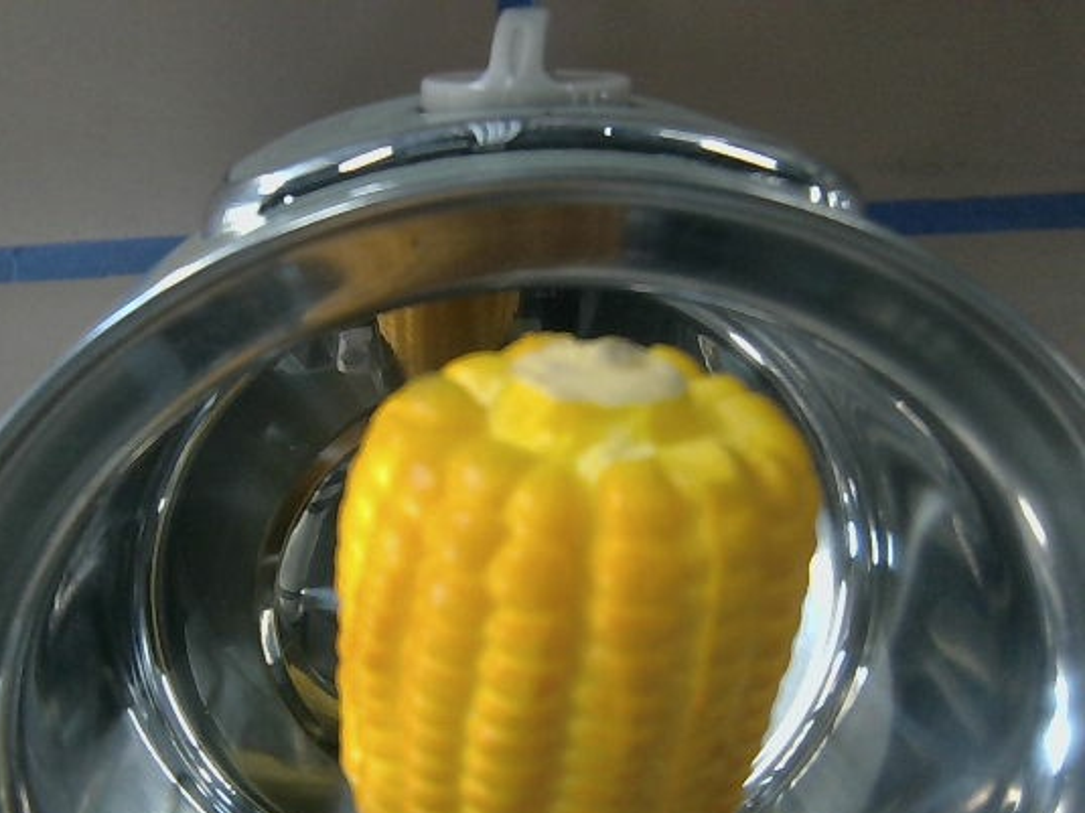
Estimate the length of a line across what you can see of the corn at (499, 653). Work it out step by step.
Actual span ≈ 5.2 cm
Edges: (339, 653), (787, 653)
Span in pixels = 787 - 339 = 448 px
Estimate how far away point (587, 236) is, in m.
0.14
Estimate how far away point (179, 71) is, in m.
0.25
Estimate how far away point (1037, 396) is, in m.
0.15
